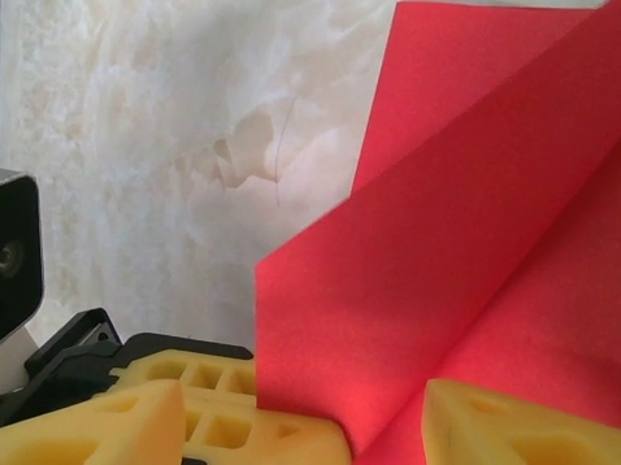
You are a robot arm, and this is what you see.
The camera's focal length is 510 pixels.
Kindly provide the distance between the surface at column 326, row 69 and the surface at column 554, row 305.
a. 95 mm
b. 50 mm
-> a. 95 mm
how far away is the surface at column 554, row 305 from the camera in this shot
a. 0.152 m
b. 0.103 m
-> b. 0.103 m
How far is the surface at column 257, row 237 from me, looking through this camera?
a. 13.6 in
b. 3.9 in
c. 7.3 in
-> c. 7.3 in
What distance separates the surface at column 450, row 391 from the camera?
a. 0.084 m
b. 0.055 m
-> a. 0.084 m
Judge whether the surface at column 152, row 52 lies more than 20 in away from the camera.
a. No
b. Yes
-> a. No
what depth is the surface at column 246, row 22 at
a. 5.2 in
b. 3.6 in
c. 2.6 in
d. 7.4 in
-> d. 7.4 in
